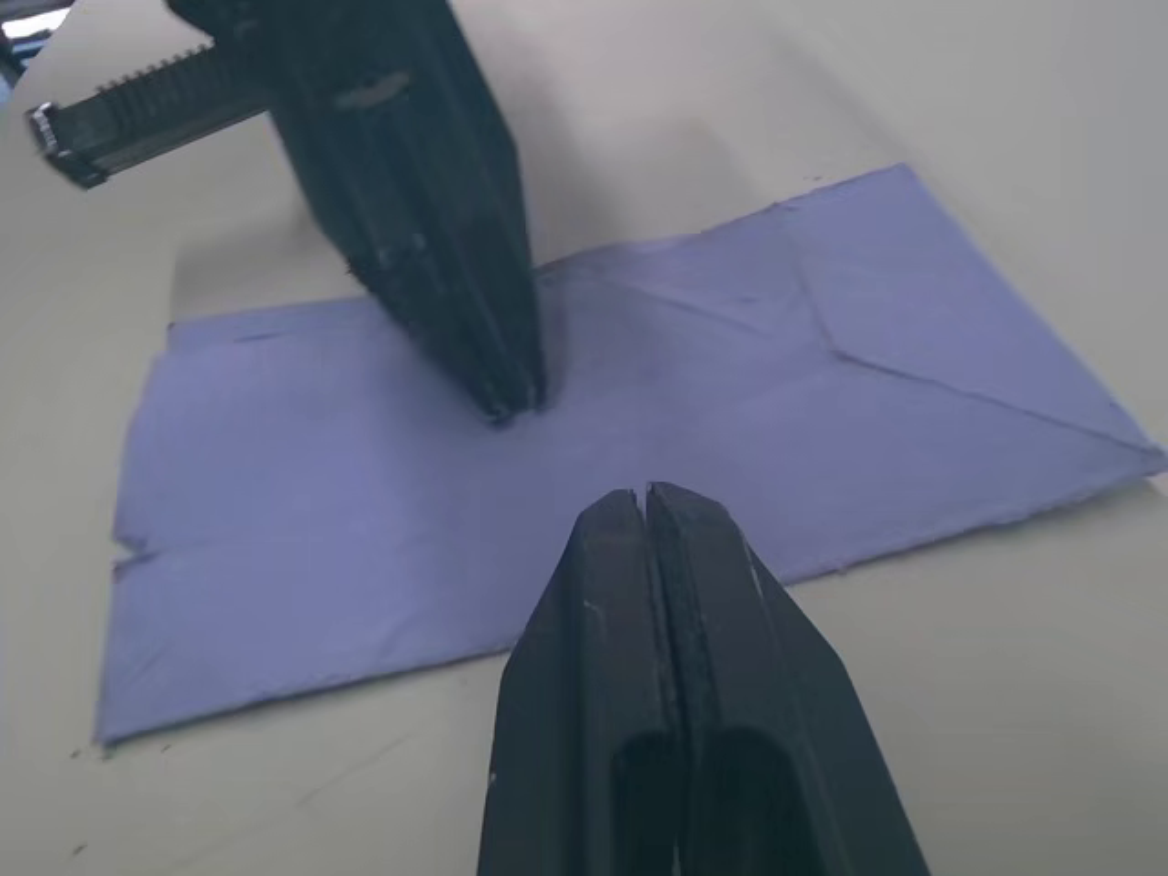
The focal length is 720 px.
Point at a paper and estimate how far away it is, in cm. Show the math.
Pixel: (822, 364)
Edge pixels: (120, 538), (1041, 324)
Size in the image = √((1041 - 120)² + (538 - 324)²) = 946 px
Real size ≈ 14.8 cm
Depth = focal length · real size / size in the image = 720 · 14.8 / 946 = 11.3 cm
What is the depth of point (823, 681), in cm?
6.4
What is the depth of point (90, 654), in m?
0.10
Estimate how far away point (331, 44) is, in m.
0.11
